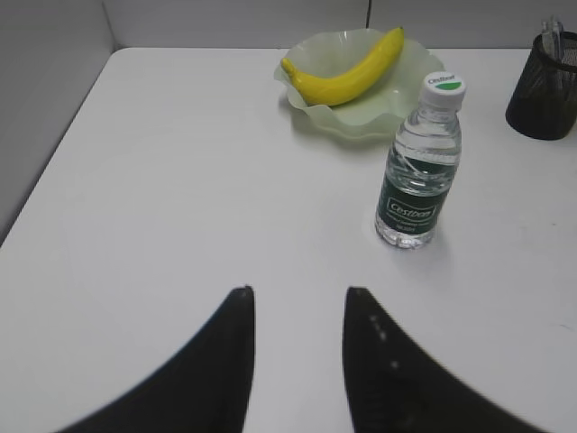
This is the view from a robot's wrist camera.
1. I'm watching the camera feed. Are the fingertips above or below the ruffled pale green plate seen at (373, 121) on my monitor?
Below.
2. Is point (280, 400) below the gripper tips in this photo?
Yes.
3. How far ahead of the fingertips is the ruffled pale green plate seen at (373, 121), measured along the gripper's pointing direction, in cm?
40.1 centimeters.
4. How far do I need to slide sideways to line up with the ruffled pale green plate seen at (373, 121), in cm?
9.1 centimeters to the right.
